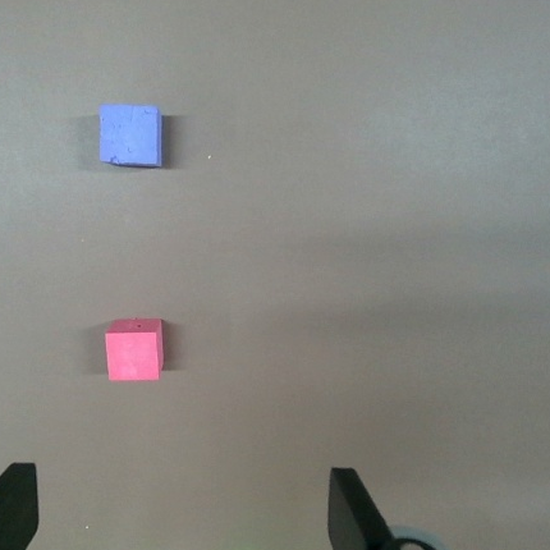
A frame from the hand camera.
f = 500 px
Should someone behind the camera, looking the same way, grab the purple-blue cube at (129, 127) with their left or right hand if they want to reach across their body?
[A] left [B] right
B
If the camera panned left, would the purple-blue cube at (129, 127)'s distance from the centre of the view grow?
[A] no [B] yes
A
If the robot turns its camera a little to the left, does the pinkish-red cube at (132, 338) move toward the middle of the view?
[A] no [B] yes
B
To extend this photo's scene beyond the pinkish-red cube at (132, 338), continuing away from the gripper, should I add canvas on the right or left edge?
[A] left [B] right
A
